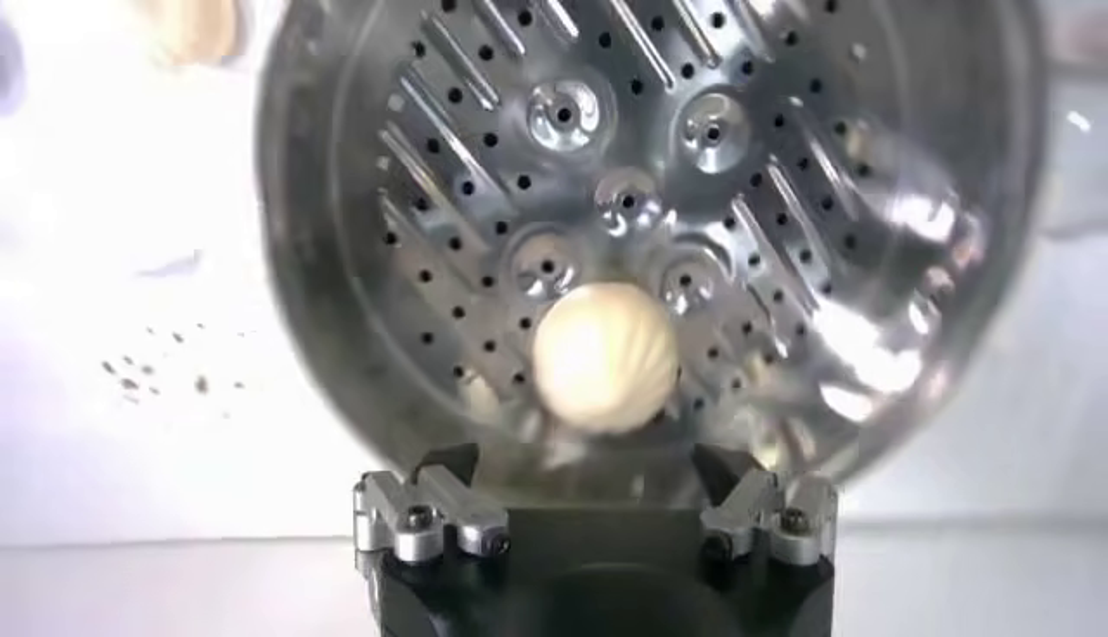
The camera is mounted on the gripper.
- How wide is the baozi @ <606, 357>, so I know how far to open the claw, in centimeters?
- About 7.0cm, judging by the image.
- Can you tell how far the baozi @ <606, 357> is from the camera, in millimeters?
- About 258mm from the camera.
